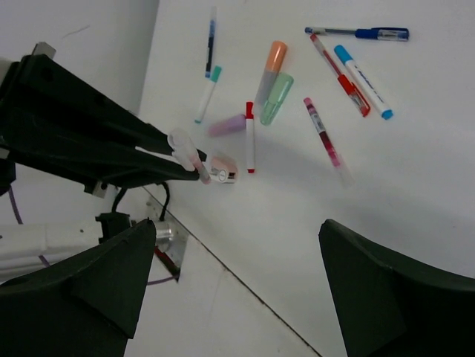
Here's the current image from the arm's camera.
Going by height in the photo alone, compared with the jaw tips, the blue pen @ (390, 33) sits higher.
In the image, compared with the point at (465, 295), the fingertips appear higher.
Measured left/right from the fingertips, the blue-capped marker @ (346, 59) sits 0.140 metres to the right.
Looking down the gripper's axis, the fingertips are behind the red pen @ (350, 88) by 0.252 metres.
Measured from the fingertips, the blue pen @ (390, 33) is 0.321 metres away.
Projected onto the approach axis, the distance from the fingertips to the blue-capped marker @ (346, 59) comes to 0.283 metres.
